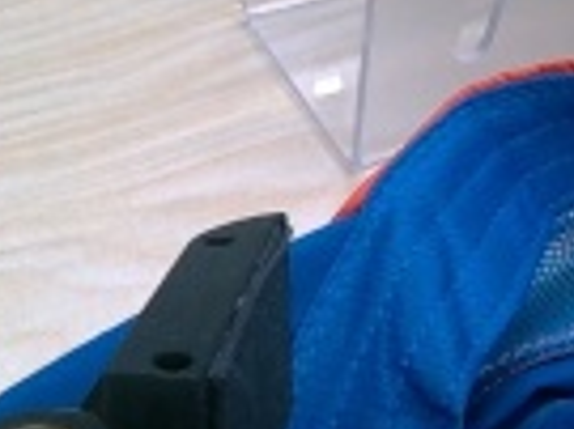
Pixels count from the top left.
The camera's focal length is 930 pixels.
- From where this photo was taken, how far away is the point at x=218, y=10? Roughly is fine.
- 26 cm.
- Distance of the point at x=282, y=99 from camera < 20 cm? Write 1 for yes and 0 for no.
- 0
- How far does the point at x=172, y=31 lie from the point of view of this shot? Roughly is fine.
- 26 cm.
